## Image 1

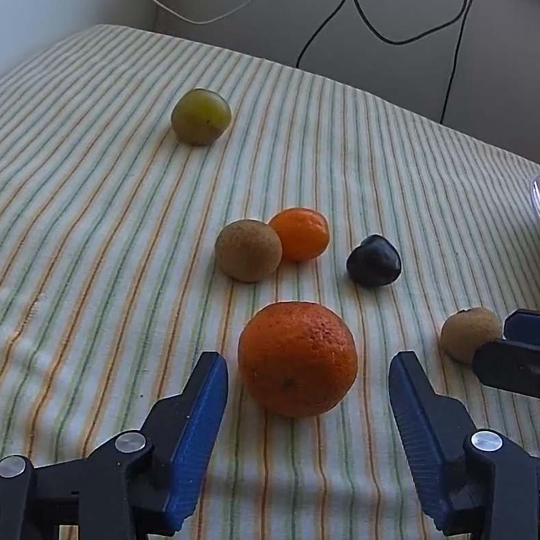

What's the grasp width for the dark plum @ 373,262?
It measures about 2.4 cm.
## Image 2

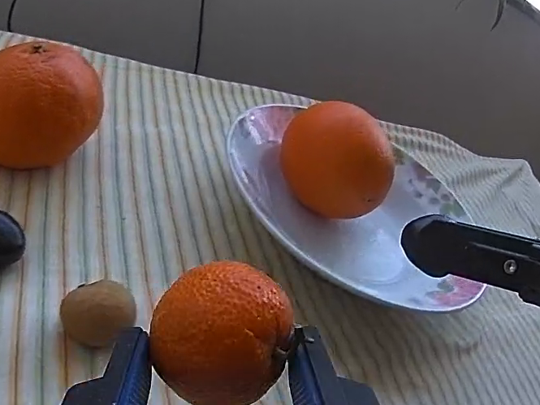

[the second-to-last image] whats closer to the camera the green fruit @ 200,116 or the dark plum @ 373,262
The dark plum is nearer.
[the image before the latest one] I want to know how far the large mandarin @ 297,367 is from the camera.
The camera is 11.8 cm from the large mandarin @ 297,367.
